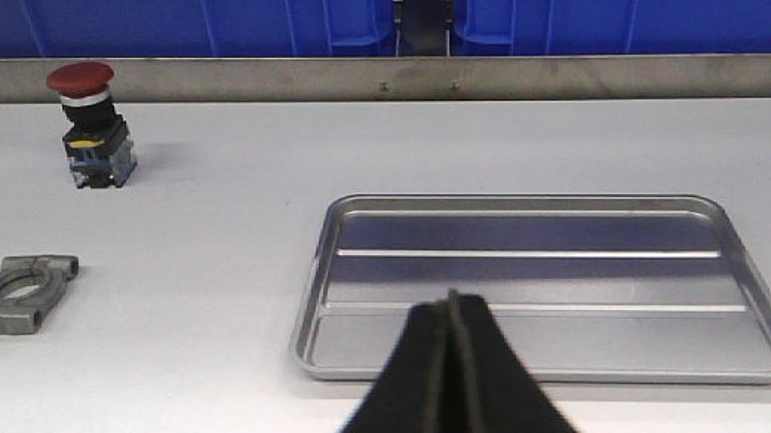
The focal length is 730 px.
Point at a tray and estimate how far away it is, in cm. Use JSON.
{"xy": [607, 289], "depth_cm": 38.8}
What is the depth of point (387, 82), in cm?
59.7
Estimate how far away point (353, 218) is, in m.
0.449
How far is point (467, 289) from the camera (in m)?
0.390
